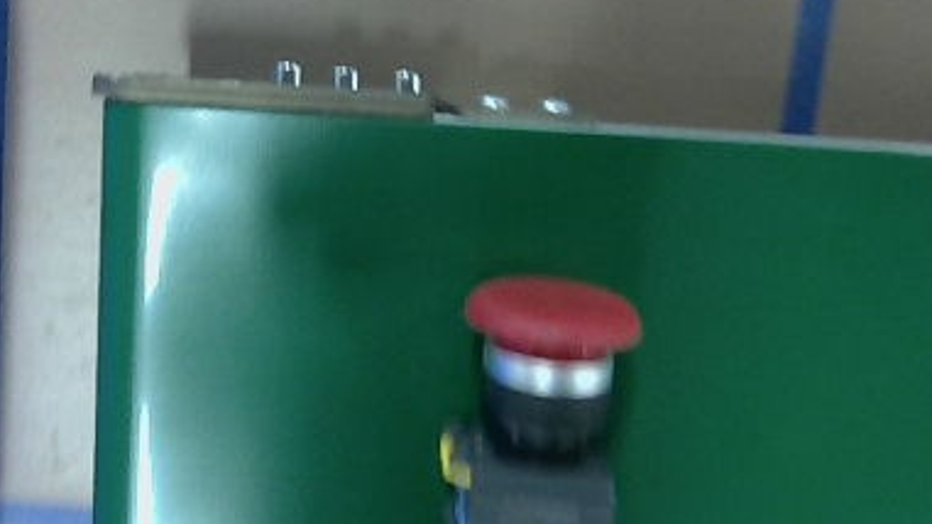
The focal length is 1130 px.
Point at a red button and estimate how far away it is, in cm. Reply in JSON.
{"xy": [554, 319], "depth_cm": 26.7}
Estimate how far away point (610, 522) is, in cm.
27.0
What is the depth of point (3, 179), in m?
0.345
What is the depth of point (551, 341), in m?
0.265
